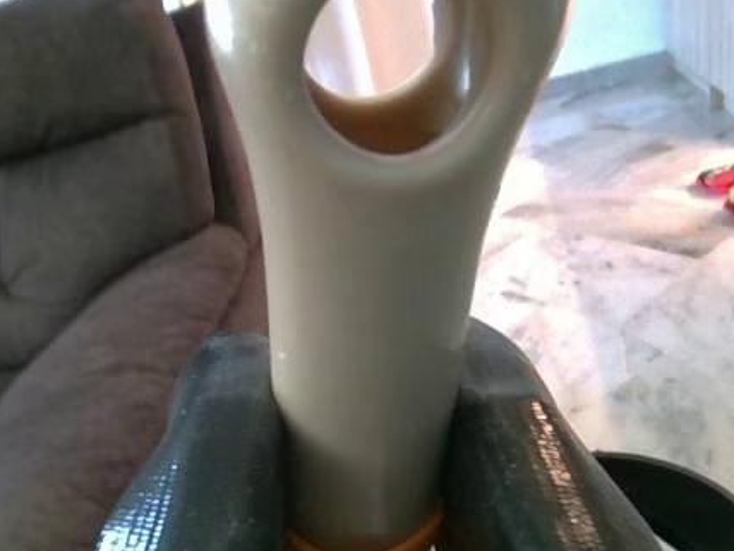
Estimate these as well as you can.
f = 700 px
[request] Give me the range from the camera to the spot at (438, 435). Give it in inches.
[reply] Close to 2.9 in.
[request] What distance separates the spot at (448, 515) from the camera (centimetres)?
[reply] It's 7.6 cm away.
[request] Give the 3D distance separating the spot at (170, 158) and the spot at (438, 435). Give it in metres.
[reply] Looks like 0.978 m.
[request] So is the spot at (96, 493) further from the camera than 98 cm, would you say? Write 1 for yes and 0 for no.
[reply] 0
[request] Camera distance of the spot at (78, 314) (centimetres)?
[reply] It's roughly 99.5 cm from the lens.
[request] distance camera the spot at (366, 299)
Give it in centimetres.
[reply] 6.4 cm.
